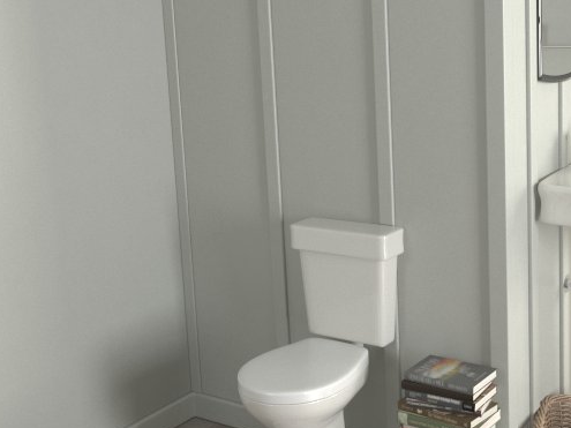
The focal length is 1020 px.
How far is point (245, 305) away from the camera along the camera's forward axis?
3.40 metres

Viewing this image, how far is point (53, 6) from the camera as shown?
293 centimetres

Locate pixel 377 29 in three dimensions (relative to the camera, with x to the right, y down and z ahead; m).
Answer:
(0.26, -0.52, 2.87)

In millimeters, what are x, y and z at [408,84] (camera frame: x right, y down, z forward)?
(346, -363, 2869)

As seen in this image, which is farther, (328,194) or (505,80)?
(328,194)

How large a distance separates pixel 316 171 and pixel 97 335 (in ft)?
2.83

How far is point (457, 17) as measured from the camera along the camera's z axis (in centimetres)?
274

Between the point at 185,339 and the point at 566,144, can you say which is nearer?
the point at 566,144

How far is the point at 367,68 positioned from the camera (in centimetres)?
293

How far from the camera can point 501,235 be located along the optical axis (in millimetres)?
2803

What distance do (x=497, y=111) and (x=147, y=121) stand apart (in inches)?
46.0

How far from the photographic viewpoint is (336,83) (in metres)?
3.00

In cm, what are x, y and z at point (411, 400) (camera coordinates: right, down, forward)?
(34, 52, 287)

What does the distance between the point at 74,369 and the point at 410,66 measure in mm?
1372

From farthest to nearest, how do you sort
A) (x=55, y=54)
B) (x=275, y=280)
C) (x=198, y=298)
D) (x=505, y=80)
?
1. (x=198, y=298)
2. (x=275, y=280)
3. (x=55, y=54)
4. (x=505, y=80)

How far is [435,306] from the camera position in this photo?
2983 millimetres

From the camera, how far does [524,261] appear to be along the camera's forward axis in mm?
2935

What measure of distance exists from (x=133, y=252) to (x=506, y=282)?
47.3 inches

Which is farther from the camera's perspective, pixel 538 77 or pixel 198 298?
pixel 198 298

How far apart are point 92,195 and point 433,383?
1164mm

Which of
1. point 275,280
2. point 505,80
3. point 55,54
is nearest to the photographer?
point 505,80

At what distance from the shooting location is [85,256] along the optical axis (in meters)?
3.14

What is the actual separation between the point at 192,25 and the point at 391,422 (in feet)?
4.57
